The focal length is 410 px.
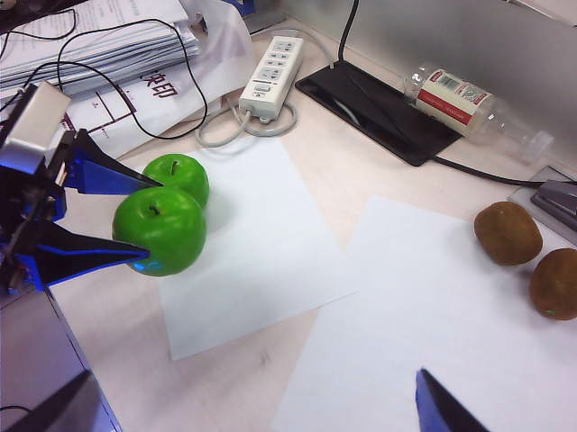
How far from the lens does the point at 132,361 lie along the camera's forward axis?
411 mm

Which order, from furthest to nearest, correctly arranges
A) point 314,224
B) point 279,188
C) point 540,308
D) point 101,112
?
point 101,112 → point 279,188 → point 314,224 → point 540,308

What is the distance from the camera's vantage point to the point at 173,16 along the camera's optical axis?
2.206 ft

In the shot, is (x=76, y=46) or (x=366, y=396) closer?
(x=366, y=396)

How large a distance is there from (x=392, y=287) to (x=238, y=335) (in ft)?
0.57

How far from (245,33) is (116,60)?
20.7cm

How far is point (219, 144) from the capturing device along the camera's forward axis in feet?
1.95

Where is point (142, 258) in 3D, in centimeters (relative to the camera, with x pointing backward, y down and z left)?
(-34.5, 3.7, 12.7)

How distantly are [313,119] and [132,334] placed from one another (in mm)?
394

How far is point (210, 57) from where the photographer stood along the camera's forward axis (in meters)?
0.66

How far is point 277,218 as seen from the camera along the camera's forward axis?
0.52 meters

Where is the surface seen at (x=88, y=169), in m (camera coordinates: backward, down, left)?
(-0.368, -0.040, 0.183)

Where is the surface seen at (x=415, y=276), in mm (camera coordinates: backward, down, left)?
(-455, 69, -134)

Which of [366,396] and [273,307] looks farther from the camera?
[273,307]

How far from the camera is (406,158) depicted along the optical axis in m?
0.56

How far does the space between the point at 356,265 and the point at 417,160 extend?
18.9 centimetres

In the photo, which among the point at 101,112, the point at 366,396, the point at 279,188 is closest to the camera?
the point at 366,396

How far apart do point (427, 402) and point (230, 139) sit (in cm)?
54.9

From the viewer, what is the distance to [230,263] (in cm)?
47.8

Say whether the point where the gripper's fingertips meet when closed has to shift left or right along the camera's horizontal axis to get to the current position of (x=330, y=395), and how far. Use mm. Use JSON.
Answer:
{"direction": "right", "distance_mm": 43}

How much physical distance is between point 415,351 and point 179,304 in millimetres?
250

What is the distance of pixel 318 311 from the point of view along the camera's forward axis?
1.424ft

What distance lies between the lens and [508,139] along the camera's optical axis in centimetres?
55.4

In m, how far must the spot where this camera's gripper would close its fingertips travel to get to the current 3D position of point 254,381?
0.32

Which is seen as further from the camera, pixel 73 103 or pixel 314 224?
pixel 73 103

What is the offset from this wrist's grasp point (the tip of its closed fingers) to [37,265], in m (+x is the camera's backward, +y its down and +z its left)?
(-0.204, 0.000, 0.178)

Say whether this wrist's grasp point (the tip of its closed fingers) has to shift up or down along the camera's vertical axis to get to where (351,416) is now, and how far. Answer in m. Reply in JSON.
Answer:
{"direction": "down", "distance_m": 0.144}
